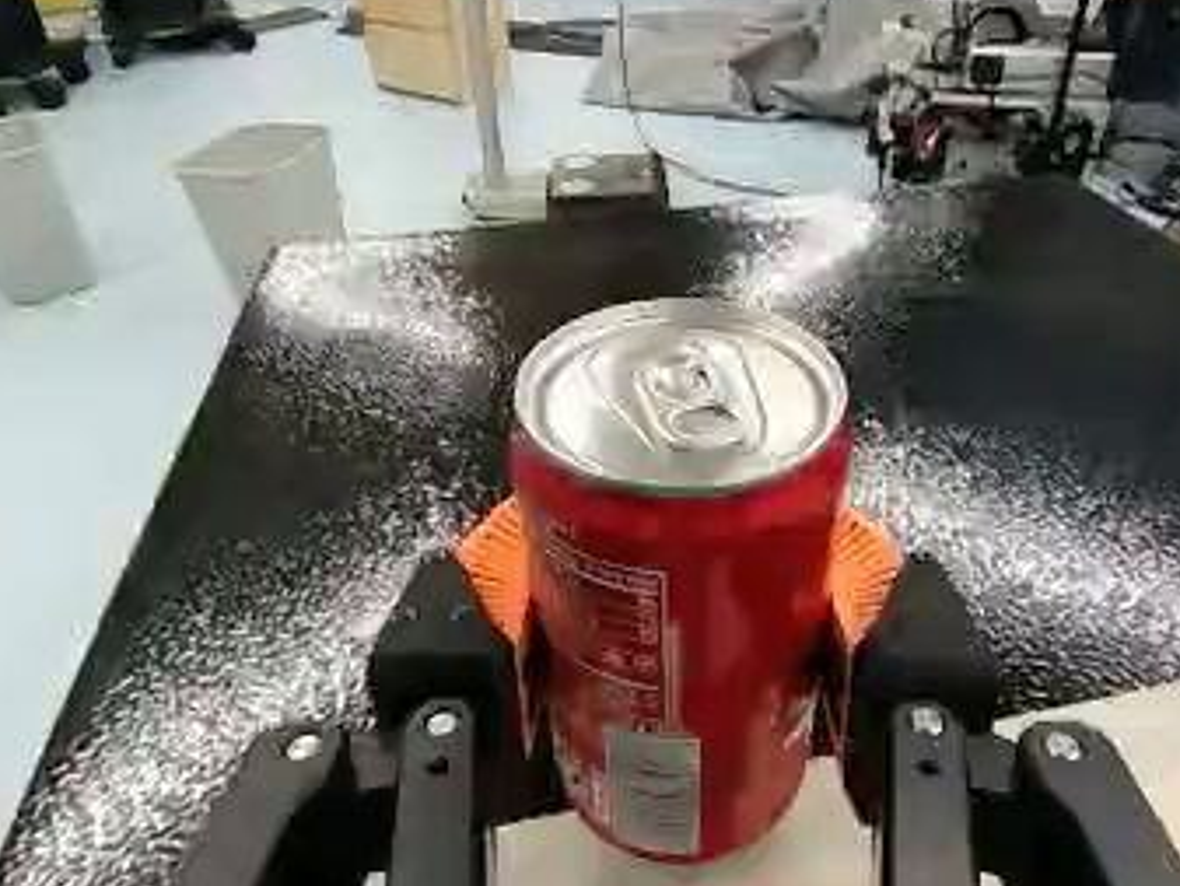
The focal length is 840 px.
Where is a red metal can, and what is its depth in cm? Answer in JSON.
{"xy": [681, 639], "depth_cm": 13.6}
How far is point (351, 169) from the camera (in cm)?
286.5
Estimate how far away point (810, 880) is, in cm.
17.8
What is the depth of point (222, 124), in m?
3.29
